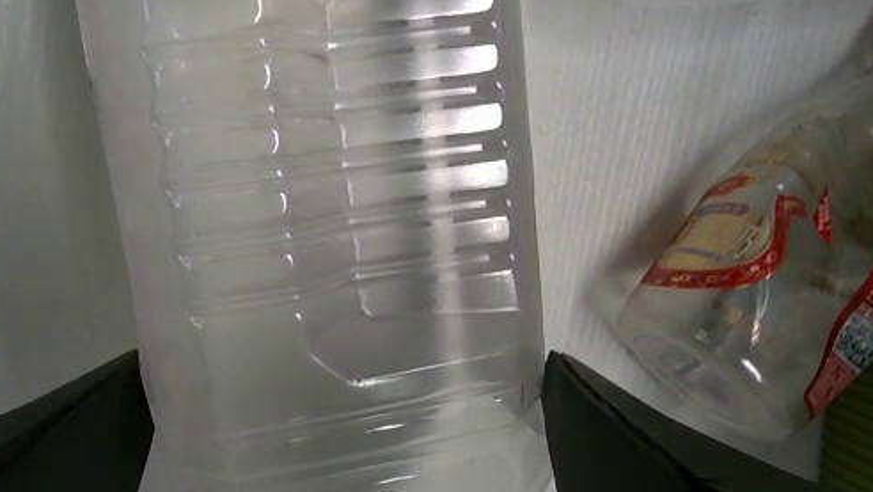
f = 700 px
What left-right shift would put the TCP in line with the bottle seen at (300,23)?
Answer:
0.3 inches to the left.
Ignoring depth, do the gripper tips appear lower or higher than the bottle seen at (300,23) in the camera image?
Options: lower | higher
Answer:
lower
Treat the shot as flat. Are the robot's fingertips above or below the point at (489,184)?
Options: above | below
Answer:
below
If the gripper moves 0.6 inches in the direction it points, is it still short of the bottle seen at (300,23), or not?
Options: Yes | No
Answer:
Yes
